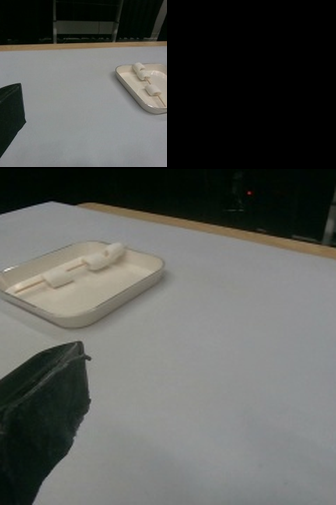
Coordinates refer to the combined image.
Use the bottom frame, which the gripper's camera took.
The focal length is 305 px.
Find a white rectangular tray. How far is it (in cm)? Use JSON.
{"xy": [119, 302], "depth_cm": 30.5}
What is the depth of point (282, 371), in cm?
23.8
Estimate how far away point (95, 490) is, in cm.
16.7
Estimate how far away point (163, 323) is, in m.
0.29
